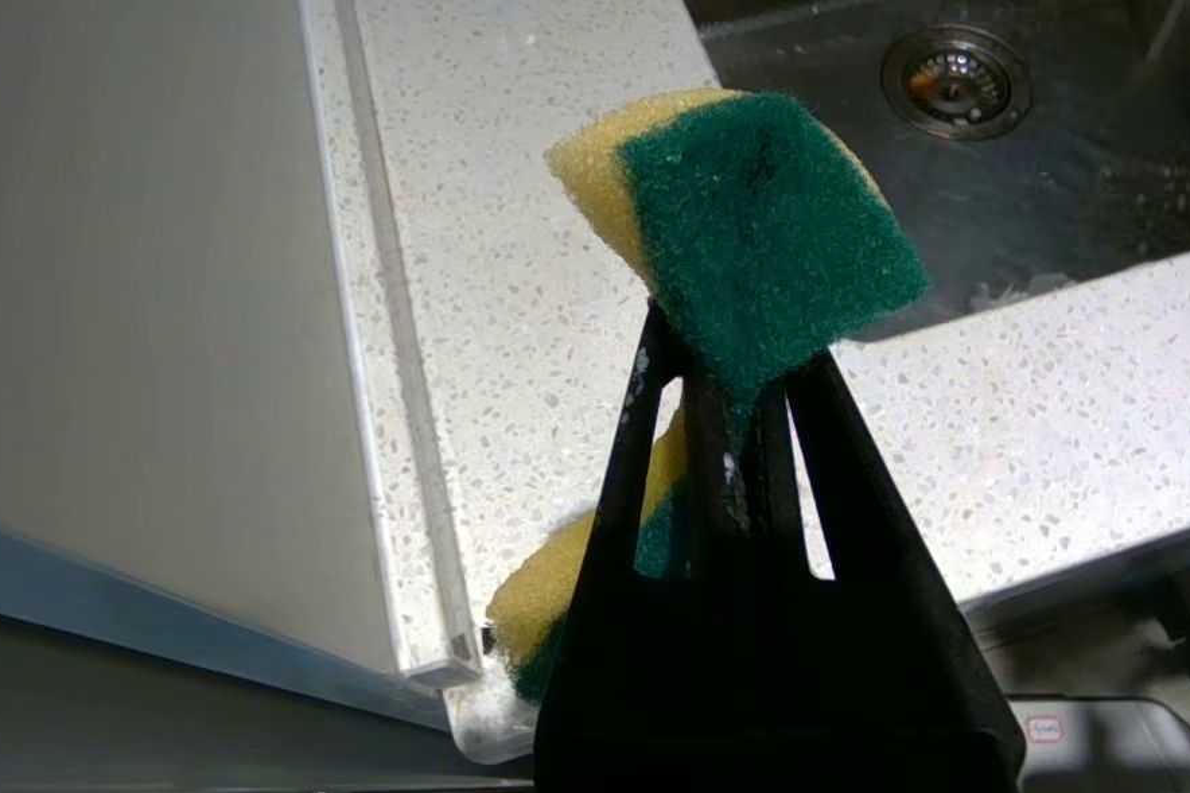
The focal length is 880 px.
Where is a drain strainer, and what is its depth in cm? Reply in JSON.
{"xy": [955, 80], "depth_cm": 67.1}
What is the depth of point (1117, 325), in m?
0.329
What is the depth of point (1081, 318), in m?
0.331
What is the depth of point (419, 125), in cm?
37.3
